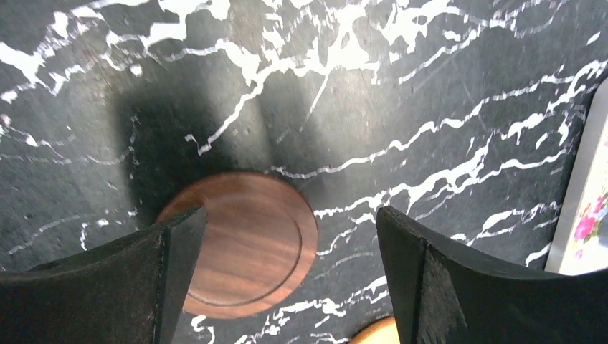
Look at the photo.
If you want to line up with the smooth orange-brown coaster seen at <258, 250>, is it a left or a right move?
I'd say left.
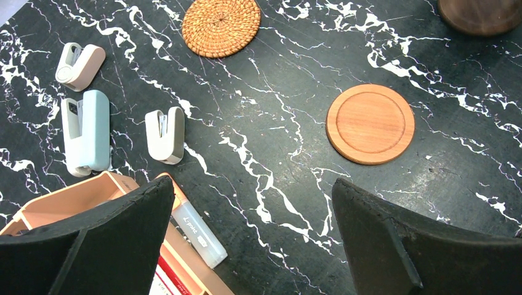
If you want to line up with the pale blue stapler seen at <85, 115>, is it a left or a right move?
I'd say left.
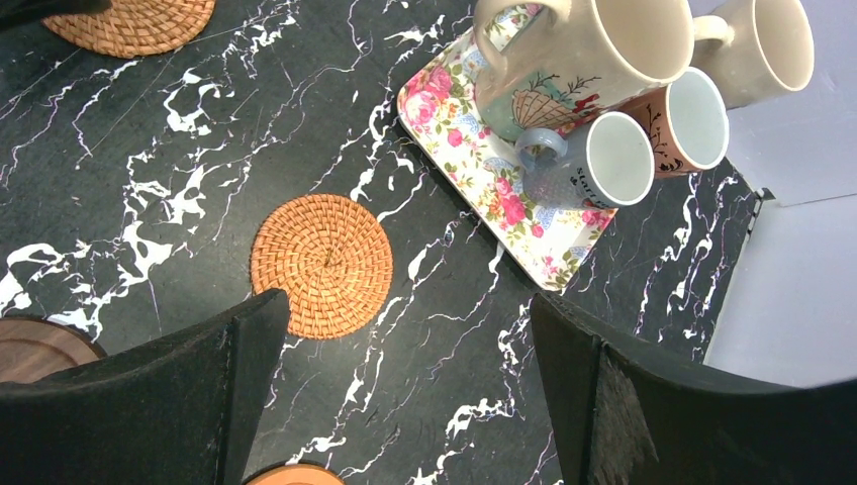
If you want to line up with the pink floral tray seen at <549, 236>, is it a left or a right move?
I'd say right.
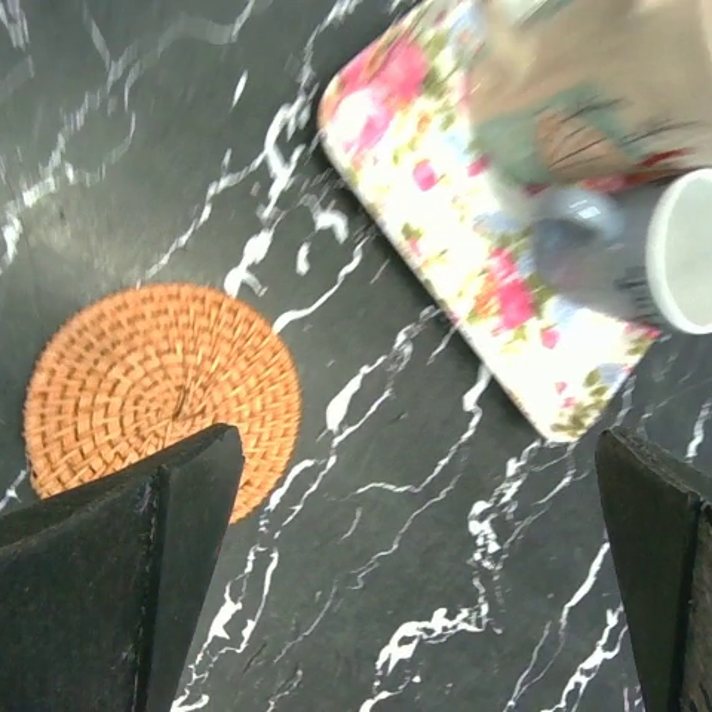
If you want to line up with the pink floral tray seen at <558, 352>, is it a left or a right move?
I'd say right.
